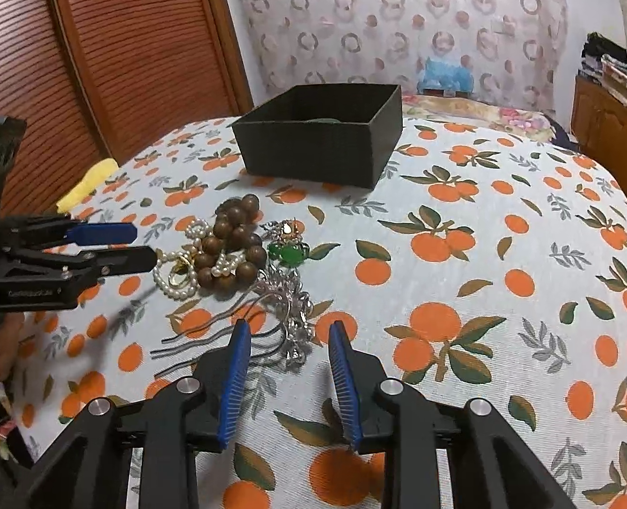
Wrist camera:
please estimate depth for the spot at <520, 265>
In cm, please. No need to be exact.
16 cm

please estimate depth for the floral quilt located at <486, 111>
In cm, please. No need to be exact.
106 cm

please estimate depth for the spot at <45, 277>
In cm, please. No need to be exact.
10 cm

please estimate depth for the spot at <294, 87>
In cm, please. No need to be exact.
31 cm

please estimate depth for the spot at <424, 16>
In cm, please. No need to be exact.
137 cm

